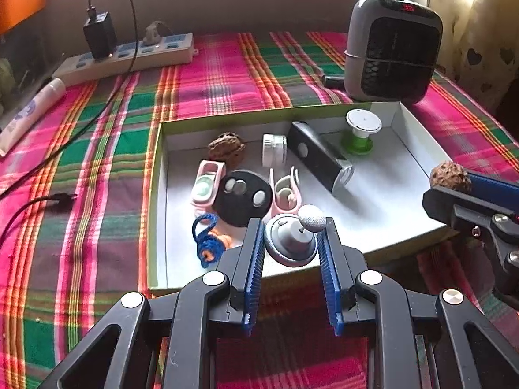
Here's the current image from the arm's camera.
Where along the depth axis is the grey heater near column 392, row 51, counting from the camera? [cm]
roughly 27.5 cm
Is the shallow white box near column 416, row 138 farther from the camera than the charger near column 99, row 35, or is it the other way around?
the charger
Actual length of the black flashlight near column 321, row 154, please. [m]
roughly 0.069 m
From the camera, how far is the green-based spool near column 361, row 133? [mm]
roughly 244 mm
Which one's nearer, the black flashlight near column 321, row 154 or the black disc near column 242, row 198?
the black disc
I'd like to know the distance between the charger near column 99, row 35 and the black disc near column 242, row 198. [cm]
roughly 35.4 cm
